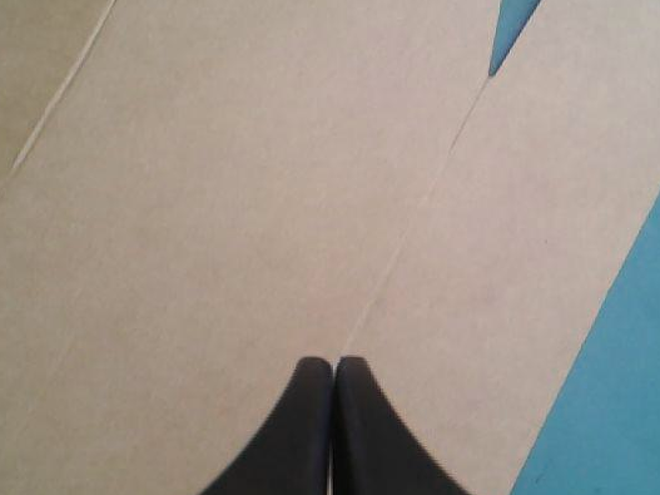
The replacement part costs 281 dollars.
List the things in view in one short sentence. In view are a tan cardboard-like sheet, a blue surface and two dark gripper fingers.
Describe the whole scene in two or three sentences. A flat tan surface that looks like cardboard fills most of the view, with faint creases running diagonally across it. Blue areas show along the right side and through a narrow notch near the top. Two dark gripper fingers meet at the bottom of the picture.
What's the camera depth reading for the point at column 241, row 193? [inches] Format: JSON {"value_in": 12.0}
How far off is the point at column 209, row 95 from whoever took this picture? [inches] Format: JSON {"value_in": 12.1}
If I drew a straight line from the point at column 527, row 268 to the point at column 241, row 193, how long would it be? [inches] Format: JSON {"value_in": 5.7}
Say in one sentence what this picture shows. It shows a close view of a creased, tan, cardboard-like sheet against a blue background, with dark gripper fingers at the bottom edge.
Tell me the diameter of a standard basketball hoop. About 18 inches (46 cm).
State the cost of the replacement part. The replacement part costs 281 dollars.
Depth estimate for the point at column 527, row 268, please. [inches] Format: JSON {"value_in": 12.0}
